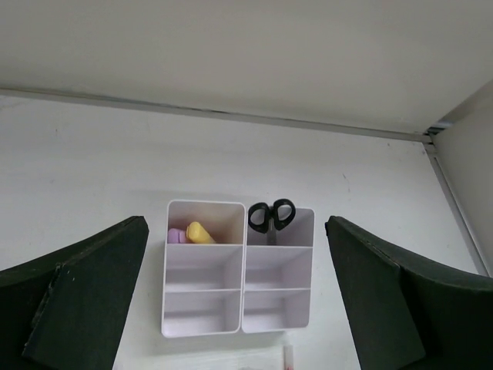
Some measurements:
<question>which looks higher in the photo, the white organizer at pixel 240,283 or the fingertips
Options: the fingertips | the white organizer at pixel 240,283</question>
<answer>the fingertips</answer>
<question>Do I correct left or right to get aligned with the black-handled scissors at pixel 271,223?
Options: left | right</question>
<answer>right</answer>
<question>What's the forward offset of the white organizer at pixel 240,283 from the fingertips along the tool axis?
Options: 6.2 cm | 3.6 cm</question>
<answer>6.2 cm</answer>
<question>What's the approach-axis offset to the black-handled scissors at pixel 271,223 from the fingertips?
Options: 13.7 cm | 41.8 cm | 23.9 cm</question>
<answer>13.7 cm</answer>
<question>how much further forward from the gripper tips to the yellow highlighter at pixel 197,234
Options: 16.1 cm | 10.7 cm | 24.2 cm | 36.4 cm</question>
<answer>10.7 cm</answer>
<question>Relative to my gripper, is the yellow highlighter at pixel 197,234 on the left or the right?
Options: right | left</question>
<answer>left</answer>
